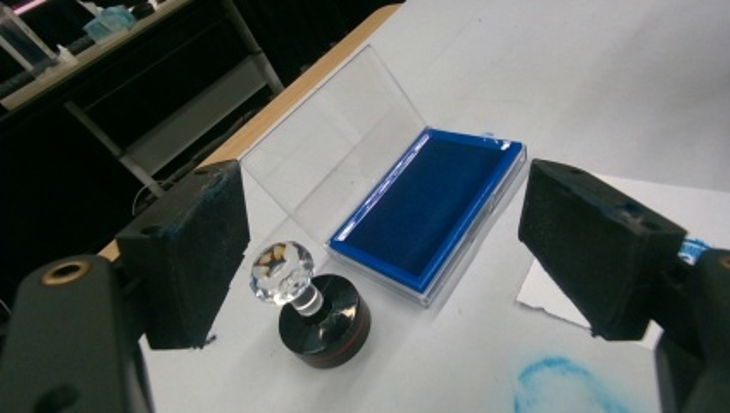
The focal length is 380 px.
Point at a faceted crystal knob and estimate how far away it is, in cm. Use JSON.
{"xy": [283, 271], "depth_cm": 18.7}
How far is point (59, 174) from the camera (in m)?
1.347
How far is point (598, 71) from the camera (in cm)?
31.1
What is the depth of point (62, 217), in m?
1.394
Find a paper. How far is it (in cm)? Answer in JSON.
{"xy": [696, 207], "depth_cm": 20.4}
